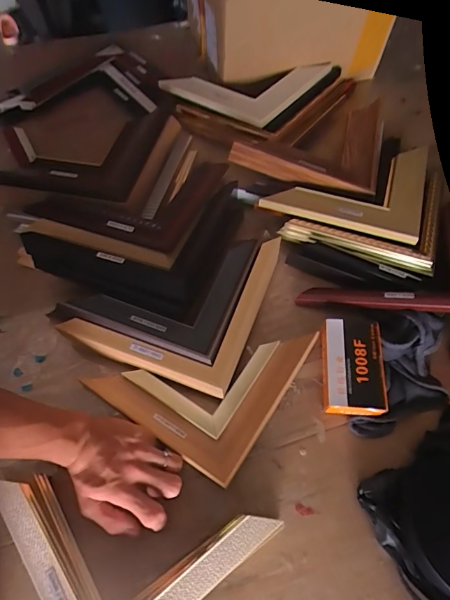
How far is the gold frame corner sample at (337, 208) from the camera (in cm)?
53.3
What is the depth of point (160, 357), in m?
0.443
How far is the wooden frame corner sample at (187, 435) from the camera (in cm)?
45.8
